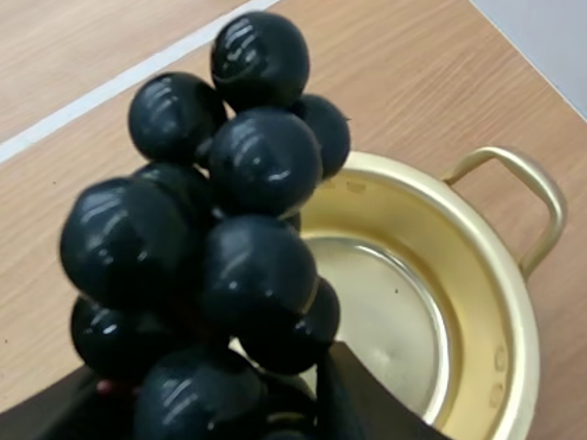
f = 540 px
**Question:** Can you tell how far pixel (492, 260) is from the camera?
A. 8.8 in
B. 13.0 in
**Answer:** A

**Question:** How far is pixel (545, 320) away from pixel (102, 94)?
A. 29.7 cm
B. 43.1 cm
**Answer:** A

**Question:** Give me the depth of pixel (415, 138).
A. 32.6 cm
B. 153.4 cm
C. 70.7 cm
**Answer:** A

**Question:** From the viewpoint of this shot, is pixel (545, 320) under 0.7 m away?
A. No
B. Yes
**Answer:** B

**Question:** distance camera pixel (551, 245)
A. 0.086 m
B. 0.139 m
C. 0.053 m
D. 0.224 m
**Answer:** D

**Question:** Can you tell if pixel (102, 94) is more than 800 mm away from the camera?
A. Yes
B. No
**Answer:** B

